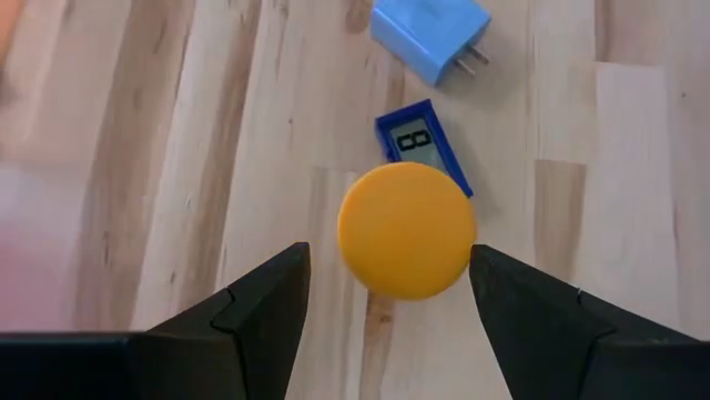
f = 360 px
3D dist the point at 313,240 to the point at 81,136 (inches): 6
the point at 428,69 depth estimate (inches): 8
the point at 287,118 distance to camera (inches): 9
